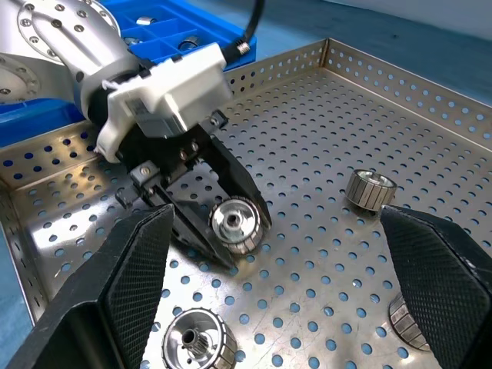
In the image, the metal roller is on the right.
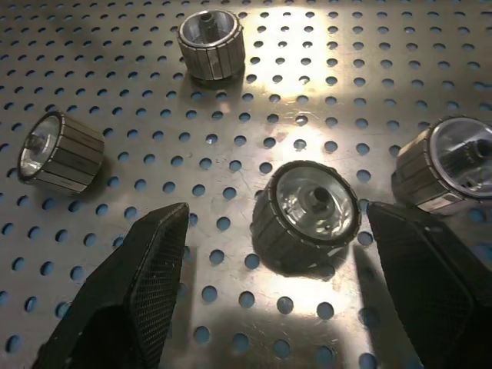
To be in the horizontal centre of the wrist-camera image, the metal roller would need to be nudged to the right.
